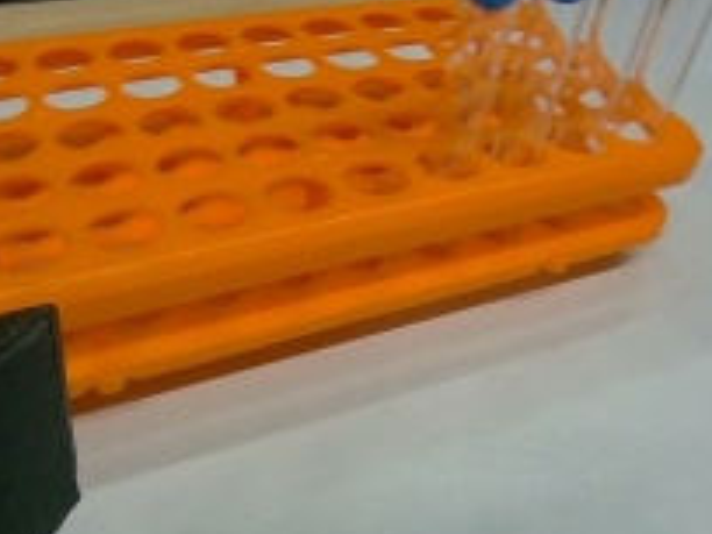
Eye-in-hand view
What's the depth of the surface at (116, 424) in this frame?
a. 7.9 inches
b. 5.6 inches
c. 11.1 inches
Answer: a
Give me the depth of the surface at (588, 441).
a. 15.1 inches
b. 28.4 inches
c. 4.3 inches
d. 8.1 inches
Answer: d
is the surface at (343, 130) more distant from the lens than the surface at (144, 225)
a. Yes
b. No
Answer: a
